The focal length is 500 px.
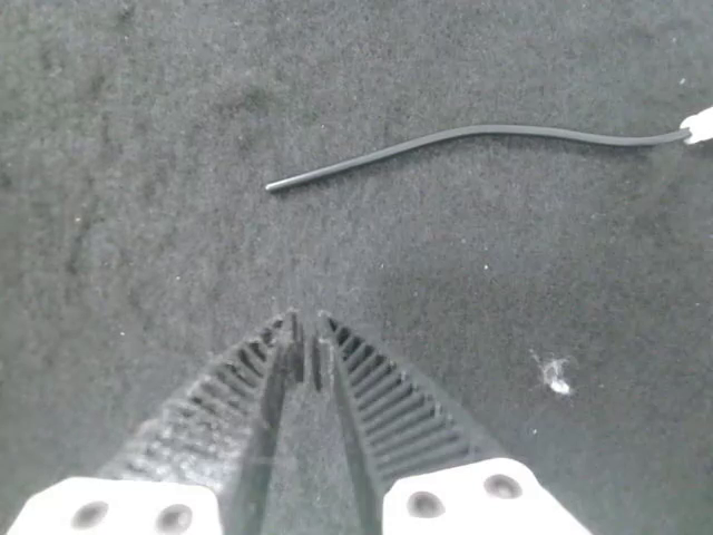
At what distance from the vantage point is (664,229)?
150 mm

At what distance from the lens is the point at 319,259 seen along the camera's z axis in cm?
15.7

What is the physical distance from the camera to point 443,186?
0.156 m

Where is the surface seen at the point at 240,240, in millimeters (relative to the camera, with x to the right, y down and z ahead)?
(-35, -6, 160)

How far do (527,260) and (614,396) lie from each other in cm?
4.6

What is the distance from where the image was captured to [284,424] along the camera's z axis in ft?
0.506

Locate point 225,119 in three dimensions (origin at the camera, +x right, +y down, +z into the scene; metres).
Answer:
(-0.040, -0.045, 0.164)

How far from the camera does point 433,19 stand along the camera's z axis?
0.527 ft

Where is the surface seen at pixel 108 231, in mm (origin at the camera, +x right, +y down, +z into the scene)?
(-78, -9, 164)

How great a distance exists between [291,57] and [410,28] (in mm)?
39

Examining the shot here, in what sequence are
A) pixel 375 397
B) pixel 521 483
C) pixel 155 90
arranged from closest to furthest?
pixel 521 483 < pixel 375 397 < pixel 155 90

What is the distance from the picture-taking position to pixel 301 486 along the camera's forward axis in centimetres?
15.2

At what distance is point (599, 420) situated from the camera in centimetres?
14.7

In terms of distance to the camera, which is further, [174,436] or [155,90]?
[155,90]

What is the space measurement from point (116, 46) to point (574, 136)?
15.0 centimetres

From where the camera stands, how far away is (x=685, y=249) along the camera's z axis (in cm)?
14.9

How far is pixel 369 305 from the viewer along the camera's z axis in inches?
6.09

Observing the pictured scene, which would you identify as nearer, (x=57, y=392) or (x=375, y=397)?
(x=375, y=397)

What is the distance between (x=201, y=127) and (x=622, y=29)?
0.443ft

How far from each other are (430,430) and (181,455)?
4.2 centimetres

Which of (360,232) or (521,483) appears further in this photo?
(360,232)

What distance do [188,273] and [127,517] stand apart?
98 mm

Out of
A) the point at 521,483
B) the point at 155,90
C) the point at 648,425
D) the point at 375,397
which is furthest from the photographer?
the point at 155,90
